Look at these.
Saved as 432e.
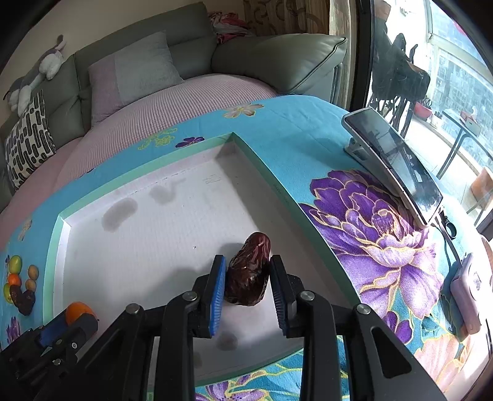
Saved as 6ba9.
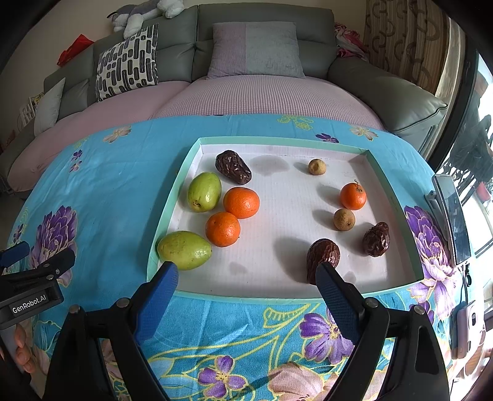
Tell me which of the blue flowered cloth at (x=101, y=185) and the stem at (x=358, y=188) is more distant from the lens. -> the blue flowered cloth
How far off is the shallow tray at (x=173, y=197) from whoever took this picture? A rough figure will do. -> roughly 0.21 meters
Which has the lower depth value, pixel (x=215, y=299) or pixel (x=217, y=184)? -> pixel (x=215, y=299)
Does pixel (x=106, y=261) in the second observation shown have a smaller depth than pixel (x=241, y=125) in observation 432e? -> yes
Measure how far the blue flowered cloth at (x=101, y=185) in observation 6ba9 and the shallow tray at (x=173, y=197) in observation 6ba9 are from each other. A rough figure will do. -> roughly 0.19 meters
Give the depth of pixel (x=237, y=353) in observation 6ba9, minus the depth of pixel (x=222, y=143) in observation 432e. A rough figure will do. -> -0.10 meters
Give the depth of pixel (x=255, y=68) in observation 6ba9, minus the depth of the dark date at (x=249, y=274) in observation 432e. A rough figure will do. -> 0.49 meters
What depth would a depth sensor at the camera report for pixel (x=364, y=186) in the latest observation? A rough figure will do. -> roughly 0.25 meters
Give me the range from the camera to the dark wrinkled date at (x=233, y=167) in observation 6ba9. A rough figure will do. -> roughly 0.24 meters
